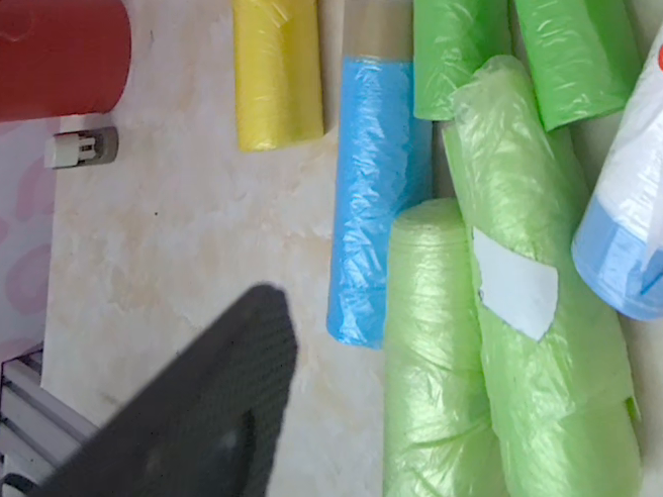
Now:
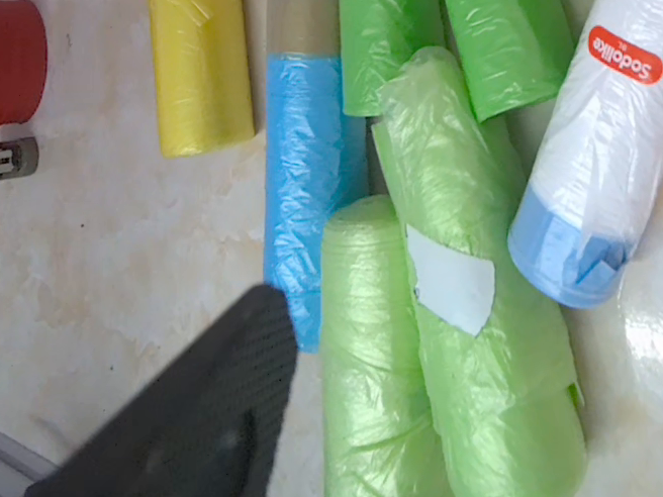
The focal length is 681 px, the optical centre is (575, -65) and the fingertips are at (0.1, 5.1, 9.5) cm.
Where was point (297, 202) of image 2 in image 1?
[366, 200]
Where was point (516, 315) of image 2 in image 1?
[577, 323]
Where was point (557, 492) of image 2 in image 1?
out of view
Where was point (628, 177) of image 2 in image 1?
out of view
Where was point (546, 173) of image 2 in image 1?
[612, 184]
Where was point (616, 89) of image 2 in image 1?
out of view
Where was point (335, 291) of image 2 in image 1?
[400, 289]
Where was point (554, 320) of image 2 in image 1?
[613, 331]
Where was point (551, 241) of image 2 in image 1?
[615, 252]
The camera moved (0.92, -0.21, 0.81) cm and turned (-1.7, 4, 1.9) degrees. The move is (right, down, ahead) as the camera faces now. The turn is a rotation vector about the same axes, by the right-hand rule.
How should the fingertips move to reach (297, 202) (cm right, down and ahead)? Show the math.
Match in image 1: (366, 200)
Lens distortion: small
Corrected for the turn = (366, 200) rotated by (1.7, -4, -1.9) degrees = (324, 191)
Shift in x = 324 − 297 = 27 px
Pixels from centre = 324 − 575 = -251 px
Depth = (focal length × move right − pixels from centre × move ahead) ÷ shift = (681 × 0.92 − (-251) × 0.81) ÷ 27 = (626.52 − (-203.31)) ÷ 27 = 829.83 ÷ 27 = 30.7 cm
Right of the camera ≈ -12.6 cm
Down from the camera ≈ 11.2 cm
Offset = (right, down, depth) − fingertips = (-12.6, 11.2, 30.7) − (0.1, 5.1, 9.5) = (-12.7, 6.1, 21.2) cm
Would the fingertips close on that exact spot? no
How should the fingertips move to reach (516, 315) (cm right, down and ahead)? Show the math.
Match in image 1: (577, 323)
Lens distortion: small
Corrected for the turn = (577, 323) rotated by (1.7, -4, -1.9) degrees = (542, 298)
Shift in x = 542 − 516 = 26 px
Pixels from centre = 542 − 575 = -33 px
Depth = (focal length × move right − pixels from centre × move ahead) ÷ shift = (681 × 0.92 − (-33) × 0.81) ÷ 26 = (626.52 − (-26.73)) ÷ 26 = 653.25 ÷ 26 = 25.1 cm
Right of the camera ≈ -2.2 cm
Down from the camera ≈ 13.0 cm
Offset = (right, down, depth) − fingertips = (-2.2, 13.0, 25.1) − (0.1, 5.1, 9.5) = (-2.3, 7.9, 15.6) cm
Would the fingertips close on that exact spot? no
